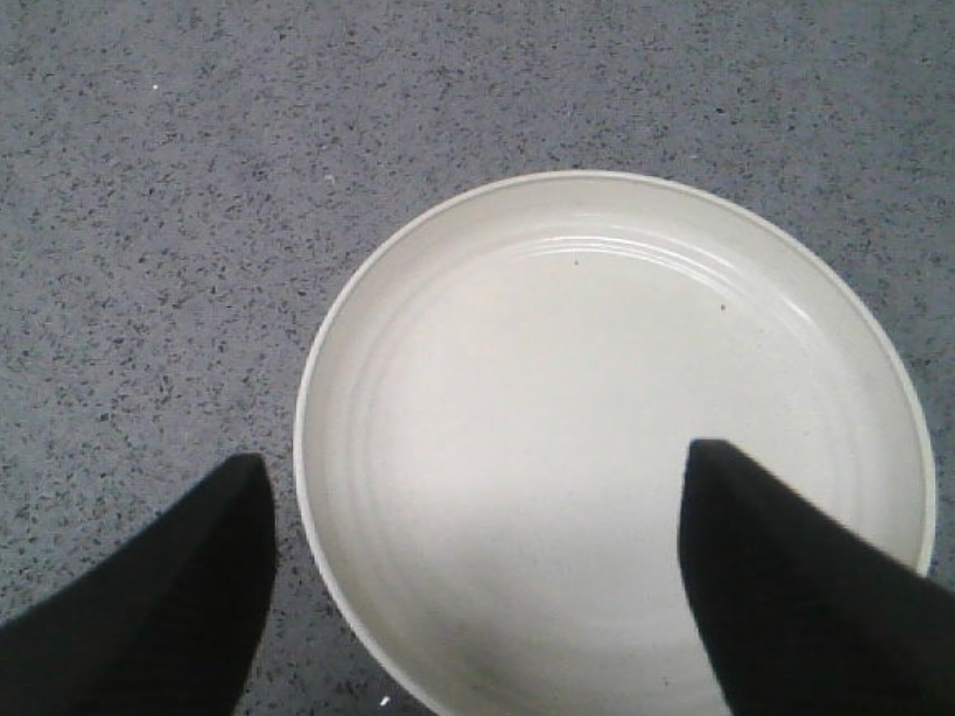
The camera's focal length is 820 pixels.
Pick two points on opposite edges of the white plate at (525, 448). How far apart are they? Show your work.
Physical span ≈ 19.3 cm
Edge pixels: (295, 448), (929, 448)
Span in pixels = 929 − 295 = 634 px
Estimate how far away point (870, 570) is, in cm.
8.3
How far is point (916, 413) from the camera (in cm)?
25.7
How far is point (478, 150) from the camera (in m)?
0.351
